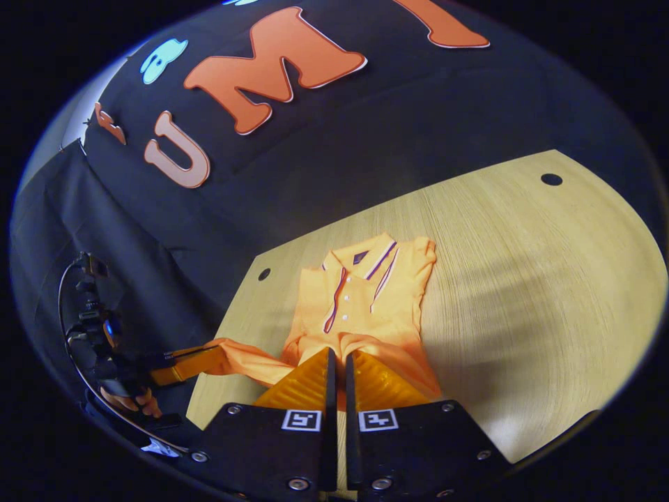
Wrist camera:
Question: For this image, is the camera closer to the spot at column 459, row 185 or not, when compared with the spot at column 180, row 196?
A. Yes
B. No
Answer: A. Yes

Question: Which lies at a shorter distance from the camera: the spot at column 455, row 296 or the spot at column 238, row 271?
A. the spot at column 455, row 296
B. the spot at column 238, row 271
Answer: A. the spot at column 455, row 296

Question: closer one? the spot at column 296, row 193 / the spot at column 221, row 303
A. the spot at column 296, row 193
B. the spot at column 221, row 303
Answer: A. the spot at column 296, row 193

Question: How much distance separates the camera from the spot at column 312, row 263?
A. 53.2 centimetres
B. 14.7 centimetres
C. 7.7 centimetres
D. 28.0 centimetres
Answer: A. 53.2 centimetres

Question: How far from the spot at column 296, row 193 is the spot at column 180, row 196?
A. 46.1 centimetres
B. 65.8 centimetres
Answer: A. 46.1 centimetres

